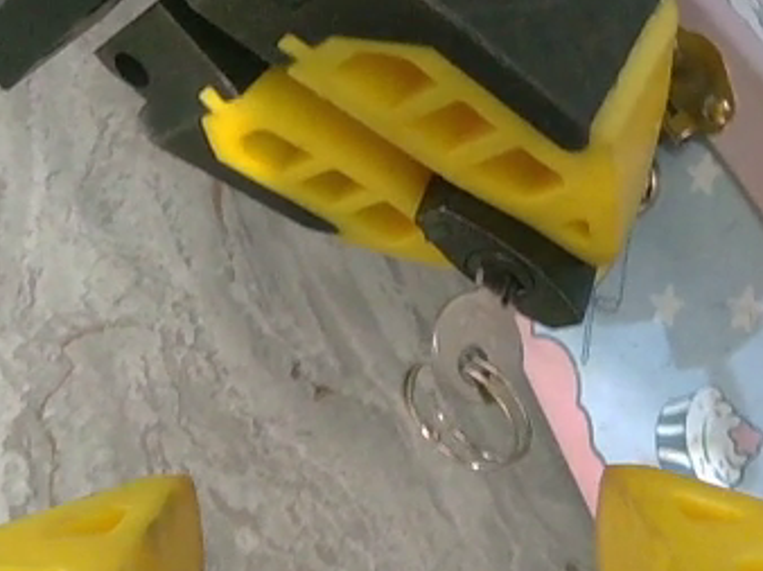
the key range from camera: 22.0 cm.
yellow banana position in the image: Yellow banana not found.
